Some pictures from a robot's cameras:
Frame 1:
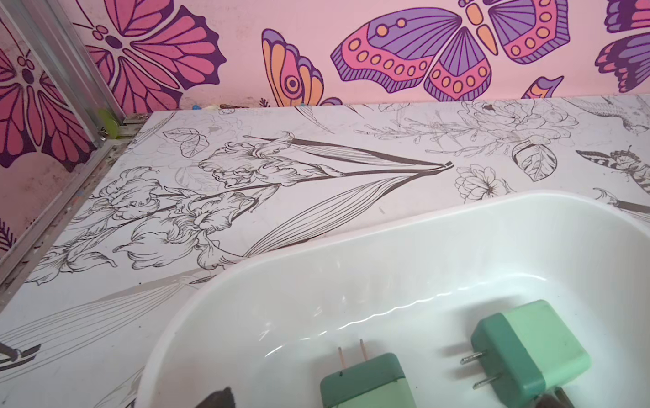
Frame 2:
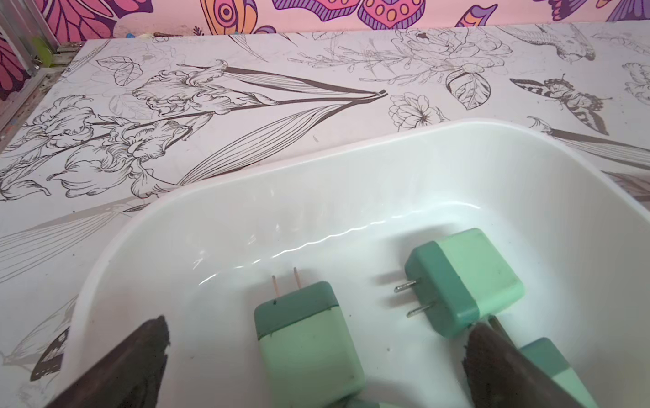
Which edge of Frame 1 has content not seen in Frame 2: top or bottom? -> Top
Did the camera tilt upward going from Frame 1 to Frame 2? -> No
